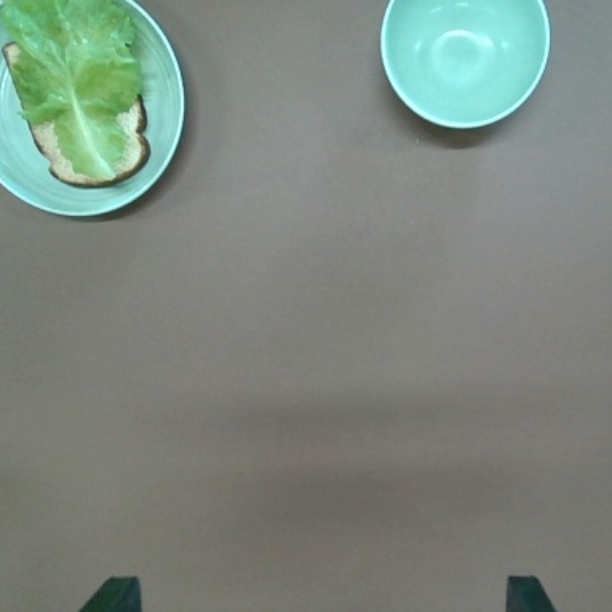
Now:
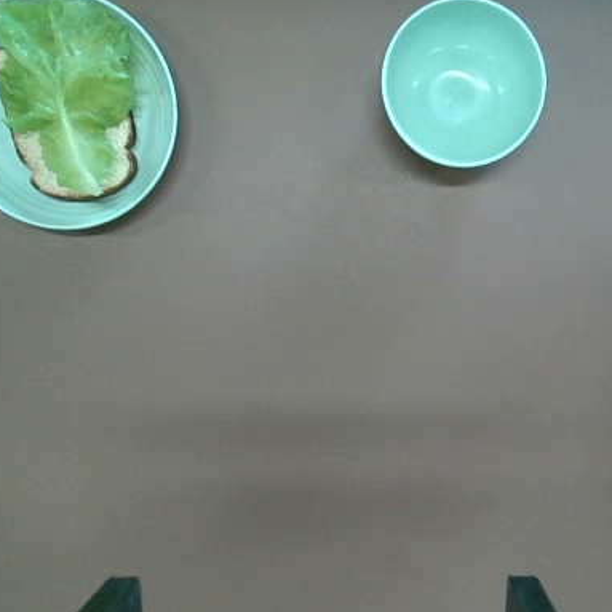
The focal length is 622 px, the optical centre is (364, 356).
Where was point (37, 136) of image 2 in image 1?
[52, 126]
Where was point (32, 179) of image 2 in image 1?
[51, 169]
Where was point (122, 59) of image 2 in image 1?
[127, 44]
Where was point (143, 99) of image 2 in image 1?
[150, 83]
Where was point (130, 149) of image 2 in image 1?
[141, 133]
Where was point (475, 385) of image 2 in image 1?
[493, 349]
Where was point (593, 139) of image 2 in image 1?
[604, 91]
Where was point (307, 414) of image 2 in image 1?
[327, 385]
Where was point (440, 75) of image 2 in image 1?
[442, 36]
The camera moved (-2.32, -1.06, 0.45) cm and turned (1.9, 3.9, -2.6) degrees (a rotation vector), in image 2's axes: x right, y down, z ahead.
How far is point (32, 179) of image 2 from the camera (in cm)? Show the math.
Same point in image 1: (51, 169)
Lens distortion: small
Without the rotation = (51, 169) rotated by (-1.9, -3.9, 2.6) degrees = (8, 169)
Shift in x = 8 − 32 = -24 px
Pixels from centre = 8 − 364 = -356 px
Depth = (focal length × move right − pixels from centre × move ahead) ÷ shift = (622 × (-2.32) − (-356) × 0.45) ÷ (-24) = (-1443.04 − (-160.2)) ÷ (-24) = -1282.84 ÷ (-24) = 53.5 cm
